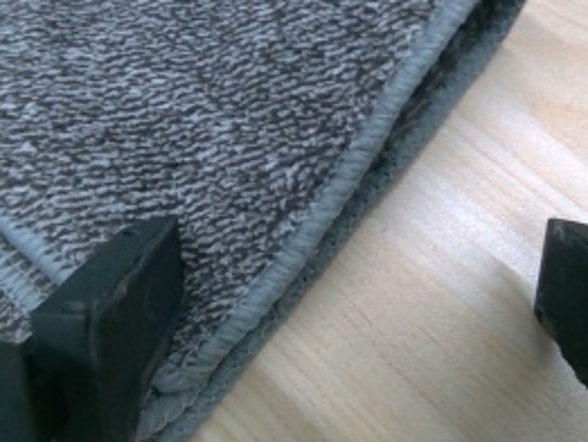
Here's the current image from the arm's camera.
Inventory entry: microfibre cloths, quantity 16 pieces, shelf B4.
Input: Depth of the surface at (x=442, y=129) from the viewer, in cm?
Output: 12.0 cm.
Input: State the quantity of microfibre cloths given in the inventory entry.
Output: The entry lists 16 pieces.
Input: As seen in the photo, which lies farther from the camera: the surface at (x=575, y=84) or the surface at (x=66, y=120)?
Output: The surface at (x=575, y=84).
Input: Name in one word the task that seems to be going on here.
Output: Folding
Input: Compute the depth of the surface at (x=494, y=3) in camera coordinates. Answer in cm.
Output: 10.3 cm.
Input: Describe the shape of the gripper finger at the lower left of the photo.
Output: It is blocky, with flat faces and straight edges.
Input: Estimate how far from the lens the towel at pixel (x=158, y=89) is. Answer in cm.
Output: 9.6 cm.
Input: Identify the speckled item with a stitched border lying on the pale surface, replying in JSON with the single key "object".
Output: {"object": "cloth"}
